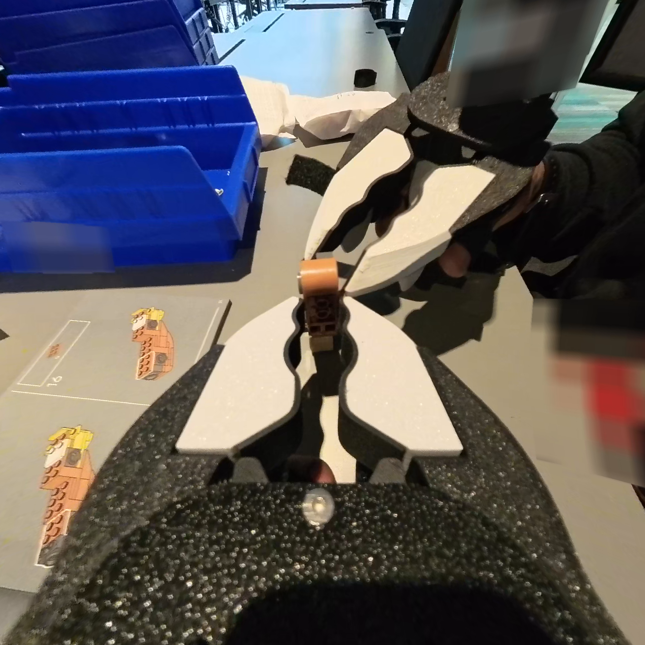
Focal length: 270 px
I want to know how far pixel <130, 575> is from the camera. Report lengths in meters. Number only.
0.041

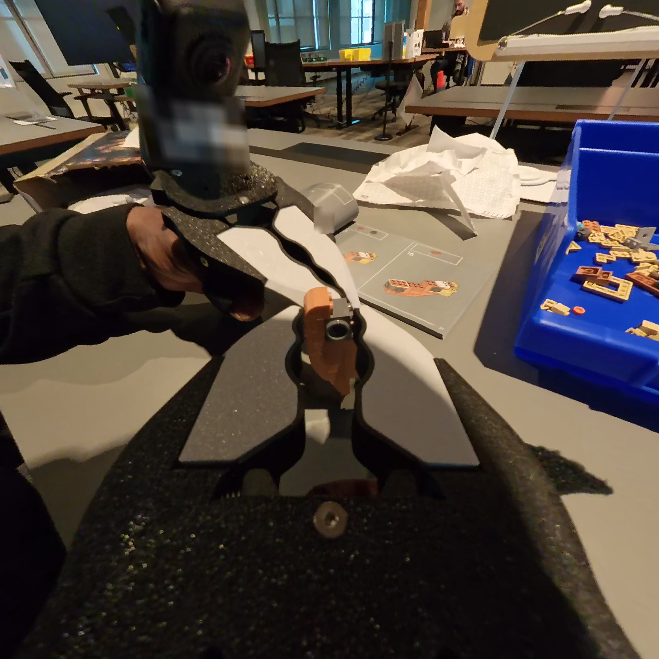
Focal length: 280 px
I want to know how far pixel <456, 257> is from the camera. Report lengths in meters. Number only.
0.307

